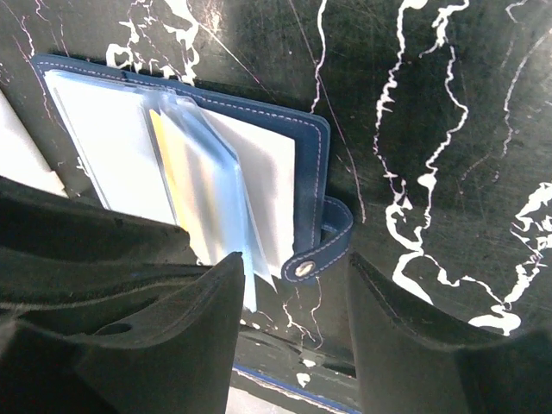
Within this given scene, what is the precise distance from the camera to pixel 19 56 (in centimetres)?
20.5

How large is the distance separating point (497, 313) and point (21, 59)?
280 mm

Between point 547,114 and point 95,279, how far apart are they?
0.146 metres

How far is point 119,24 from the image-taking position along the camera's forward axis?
0.164 meters

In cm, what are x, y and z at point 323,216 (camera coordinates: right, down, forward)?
(2.3, 0.5, 17.9)

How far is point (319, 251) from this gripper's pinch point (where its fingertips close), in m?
0.016

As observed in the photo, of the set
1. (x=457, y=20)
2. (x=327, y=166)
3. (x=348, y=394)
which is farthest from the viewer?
(x=348, y=394)

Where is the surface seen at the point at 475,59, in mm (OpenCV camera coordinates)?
(62, -46, 113)

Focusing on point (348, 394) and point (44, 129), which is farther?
point (348, 394)

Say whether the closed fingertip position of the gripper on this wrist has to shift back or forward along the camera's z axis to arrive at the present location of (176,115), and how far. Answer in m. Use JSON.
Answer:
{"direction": "forward", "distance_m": 0.019}

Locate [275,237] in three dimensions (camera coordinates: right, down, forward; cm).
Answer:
(0.0, 1.7, 20.2)

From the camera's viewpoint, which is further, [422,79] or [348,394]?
[348,394]

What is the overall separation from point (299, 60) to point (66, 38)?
0.119m

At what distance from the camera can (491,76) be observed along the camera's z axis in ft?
0.374

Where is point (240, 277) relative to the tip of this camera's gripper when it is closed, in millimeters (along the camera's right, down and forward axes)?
(-20, 5, -10)

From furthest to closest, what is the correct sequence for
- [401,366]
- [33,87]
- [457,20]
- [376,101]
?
1. [33,87]
2. [376,101]
3. [457,20]
4. [401,366]

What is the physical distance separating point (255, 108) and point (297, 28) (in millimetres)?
38

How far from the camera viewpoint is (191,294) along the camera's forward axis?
0.099 metres

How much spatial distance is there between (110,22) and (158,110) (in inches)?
1.62

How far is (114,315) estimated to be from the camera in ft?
0.390

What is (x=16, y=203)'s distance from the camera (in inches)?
4.67

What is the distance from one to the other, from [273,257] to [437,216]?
0.095 metres

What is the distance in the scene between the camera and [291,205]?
0.181 metres

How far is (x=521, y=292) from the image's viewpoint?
163mm

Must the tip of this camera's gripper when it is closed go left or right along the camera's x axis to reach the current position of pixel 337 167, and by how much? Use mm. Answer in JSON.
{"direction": "right", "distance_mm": 20}

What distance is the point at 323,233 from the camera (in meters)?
0.187

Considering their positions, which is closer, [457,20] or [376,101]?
[457,20]
